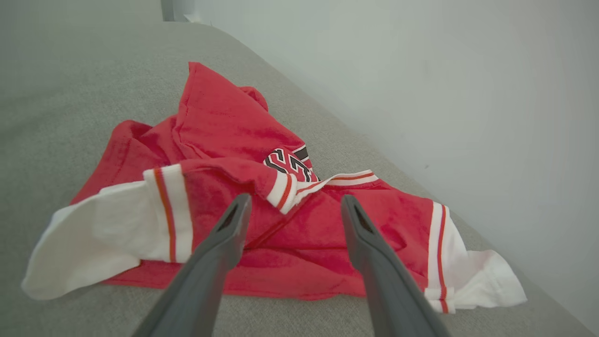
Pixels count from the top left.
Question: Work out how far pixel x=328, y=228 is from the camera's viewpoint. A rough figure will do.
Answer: Approximately 0.21 meters.

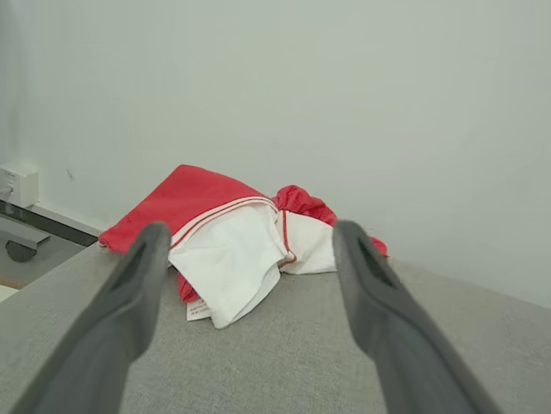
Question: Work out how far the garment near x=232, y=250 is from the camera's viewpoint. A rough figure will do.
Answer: Approximately 0.34 meters.

